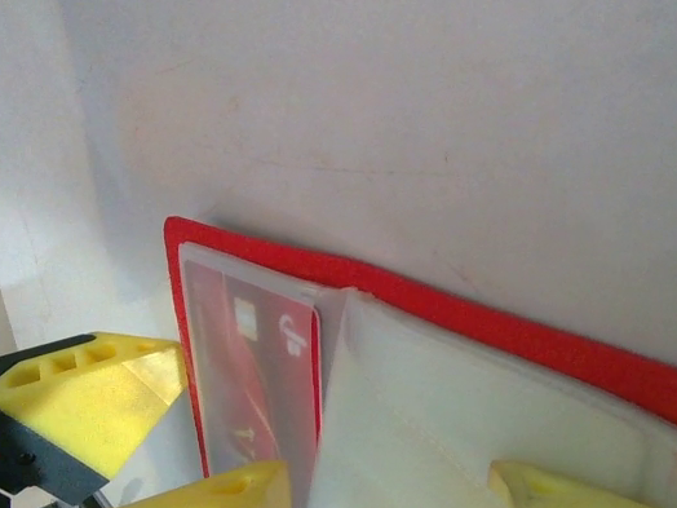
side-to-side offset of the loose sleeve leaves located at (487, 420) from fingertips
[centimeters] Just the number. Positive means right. 1.8
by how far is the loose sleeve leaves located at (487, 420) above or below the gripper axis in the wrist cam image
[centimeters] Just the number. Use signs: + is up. 1.0
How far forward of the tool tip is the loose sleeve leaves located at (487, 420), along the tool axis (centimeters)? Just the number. 0.6
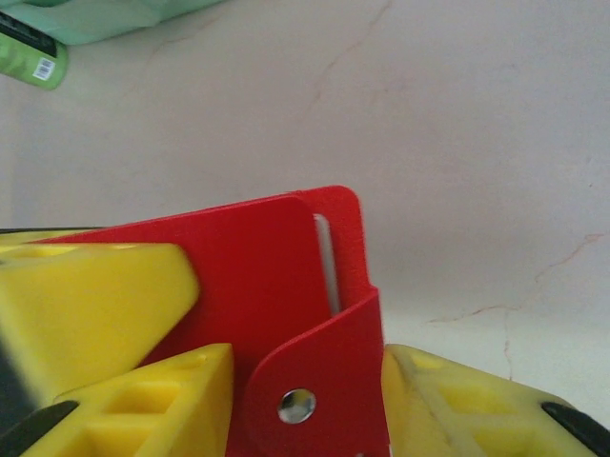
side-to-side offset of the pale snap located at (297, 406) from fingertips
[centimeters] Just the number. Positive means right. -0.3
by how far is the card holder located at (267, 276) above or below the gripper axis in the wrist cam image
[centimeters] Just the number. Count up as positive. 2.1
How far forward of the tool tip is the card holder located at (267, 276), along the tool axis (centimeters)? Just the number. 0.7
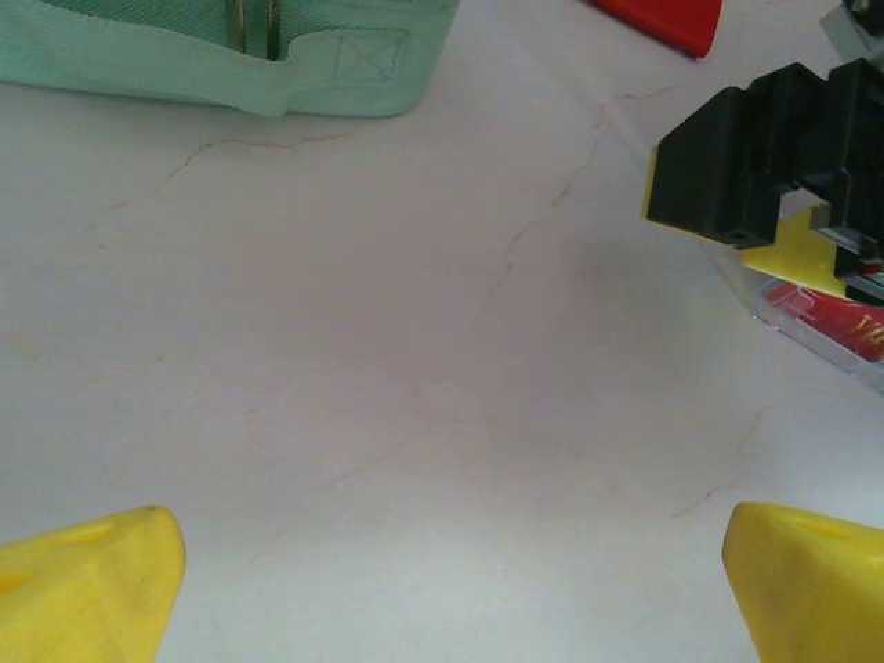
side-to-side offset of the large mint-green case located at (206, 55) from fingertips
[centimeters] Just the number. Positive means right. -9.5
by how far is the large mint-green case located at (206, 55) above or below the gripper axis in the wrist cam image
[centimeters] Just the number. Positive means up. 7.8
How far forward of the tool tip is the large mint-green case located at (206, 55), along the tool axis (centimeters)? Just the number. 16.5
